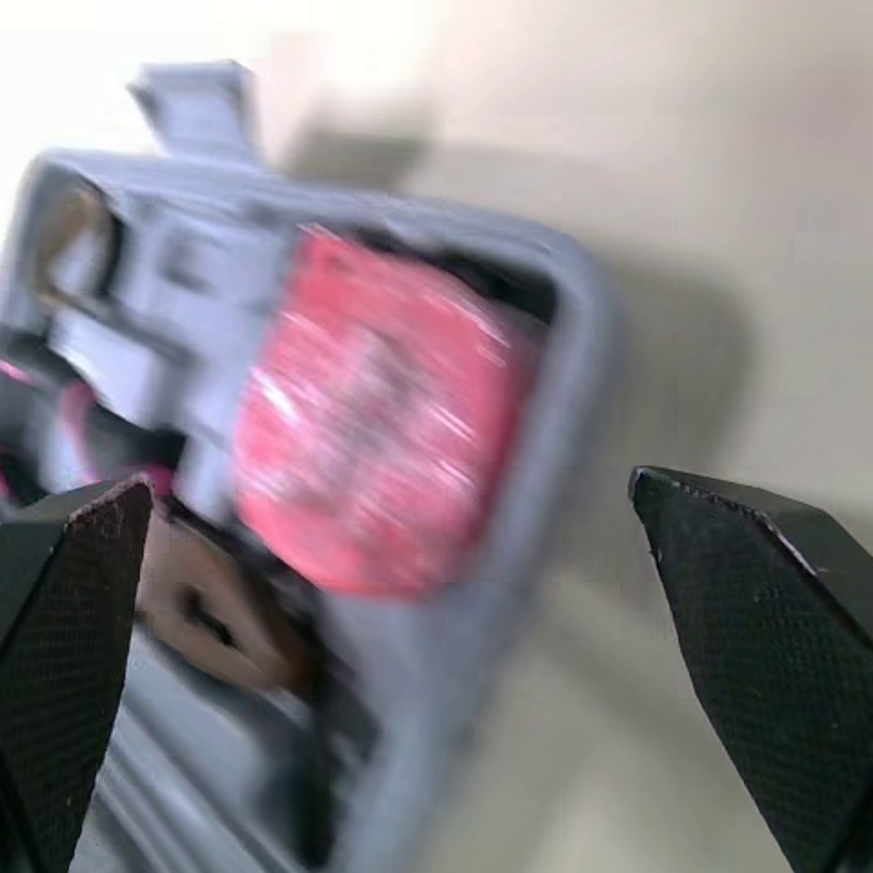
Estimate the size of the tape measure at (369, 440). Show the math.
Real span ≈ 5.6 cm
Opposite edges: (315, 583), (436, 269)
Apparent span = √((436 − 315)² + (583 − 269)²) = 337 px
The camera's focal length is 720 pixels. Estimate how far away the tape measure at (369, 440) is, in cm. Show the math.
Depth = focal length × real span / apparent span = 720 × 5.6 / 337 = 12.0 cm
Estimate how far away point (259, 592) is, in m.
0.14
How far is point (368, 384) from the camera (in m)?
0.12
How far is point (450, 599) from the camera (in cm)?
11.1
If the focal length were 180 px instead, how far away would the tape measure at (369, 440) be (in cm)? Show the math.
Depth = focal length × real span / apparent span = 180 × 5.6 / 337 = 3.0 cm
